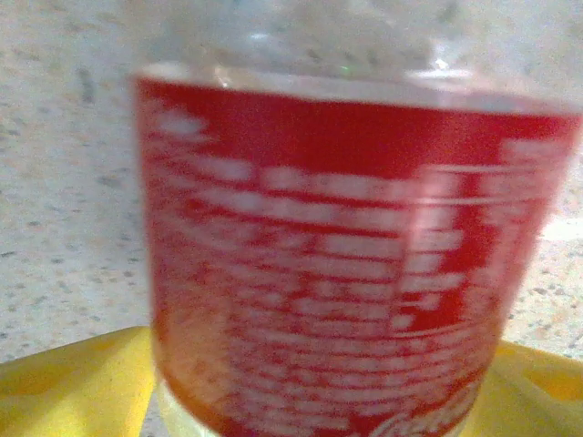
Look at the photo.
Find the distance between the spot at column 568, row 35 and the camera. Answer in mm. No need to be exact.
71 mm
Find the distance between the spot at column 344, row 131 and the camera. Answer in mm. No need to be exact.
72 mm
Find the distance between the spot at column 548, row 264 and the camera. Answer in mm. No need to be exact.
93 mm
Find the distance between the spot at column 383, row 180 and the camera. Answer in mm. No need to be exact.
73 mm
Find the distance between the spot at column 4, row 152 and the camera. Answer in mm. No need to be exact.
101 mm
